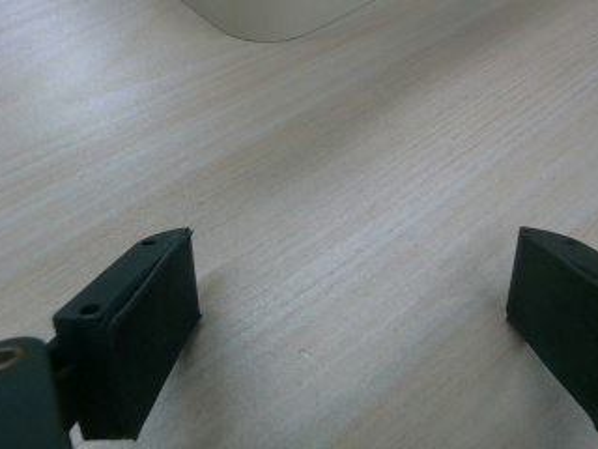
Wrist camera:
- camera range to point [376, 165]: 13.1 centimetres.
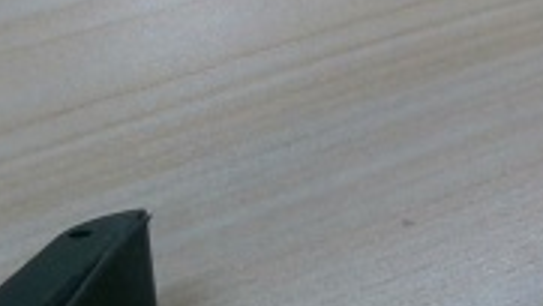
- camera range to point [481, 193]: 11.8 centimetres.
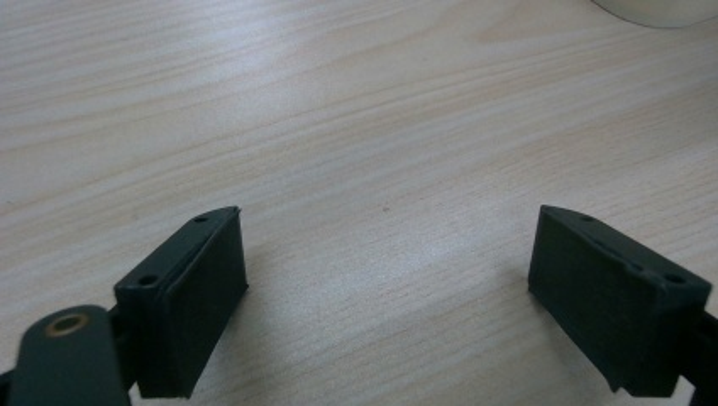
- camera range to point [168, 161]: 12.9 centimetres.
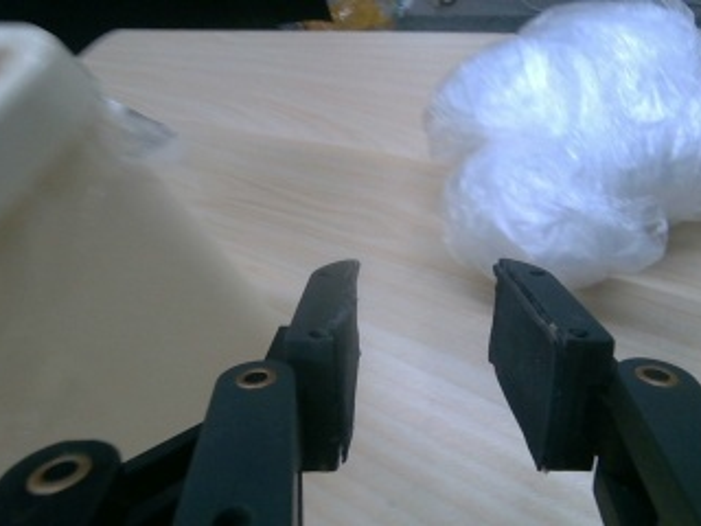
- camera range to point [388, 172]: 27.1 centimetres.
